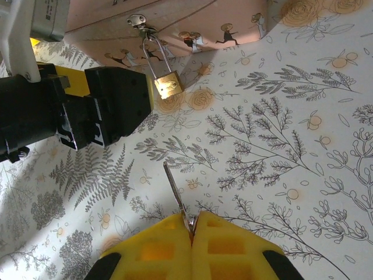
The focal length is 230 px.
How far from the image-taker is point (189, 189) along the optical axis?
0.786ft

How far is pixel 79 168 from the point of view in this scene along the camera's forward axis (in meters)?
0.32

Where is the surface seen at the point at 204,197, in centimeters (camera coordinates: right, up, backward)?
(1.6, -5.9, -23.0)

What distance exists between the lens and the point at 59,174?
13.13 inches

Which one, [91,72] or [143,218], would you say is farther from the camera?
[143,218]

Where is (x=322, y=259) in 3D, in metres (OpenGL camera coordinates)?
(0.105, -0.093, -0.175)

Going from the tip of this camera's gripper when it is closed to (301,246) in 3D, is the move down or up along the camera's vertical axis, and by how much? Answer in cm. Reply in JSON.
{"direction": "down", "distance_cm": 5.1}

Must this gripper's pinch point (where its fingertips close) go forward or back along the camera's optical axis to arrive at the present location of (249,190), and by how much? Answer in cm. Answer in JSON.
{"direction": "forward", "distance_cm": 12.0}

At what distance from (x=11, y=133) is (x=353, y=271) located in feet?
0.88

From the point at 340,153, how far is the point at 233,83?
0.12m

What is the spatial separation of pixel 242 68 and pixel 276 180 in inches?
4.99

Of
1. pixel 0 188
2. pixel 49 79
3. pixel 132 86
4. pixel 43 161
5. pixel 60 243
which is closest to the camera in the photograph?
pixel 49 79

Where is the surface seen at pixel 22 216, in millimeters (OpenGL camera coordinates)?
(-253, -117, -343)

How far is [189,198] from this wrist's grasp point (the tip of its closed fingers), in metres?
0.14

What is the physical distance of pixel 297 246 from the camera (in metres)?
0.18

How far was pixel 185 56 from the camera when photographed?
11.51 inches

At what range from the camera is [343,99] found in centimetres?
20.0

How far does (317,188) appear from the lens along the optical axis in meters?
0.19

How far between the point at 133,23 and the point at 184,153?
0.488 ft

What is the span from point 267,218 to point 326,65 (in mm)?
154

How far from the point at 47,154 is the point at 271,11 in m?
0.38

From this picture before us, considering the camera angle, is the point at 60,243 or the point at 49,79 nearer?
the point at 49,79

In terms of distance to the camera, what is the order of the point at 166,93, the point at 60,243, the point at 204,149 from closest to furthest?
the point at 204,149 → the point at 166,93 → the point at 60,243

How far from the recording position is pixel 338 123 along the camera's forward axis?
19.7cm

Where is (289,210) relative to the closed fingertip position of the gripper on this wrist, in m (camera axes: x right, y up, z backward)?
(0.086, -0.025, -0.101)

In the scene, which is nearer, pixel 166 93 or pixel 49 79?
pixel 49 79

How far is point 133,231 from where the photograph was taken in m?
0.25
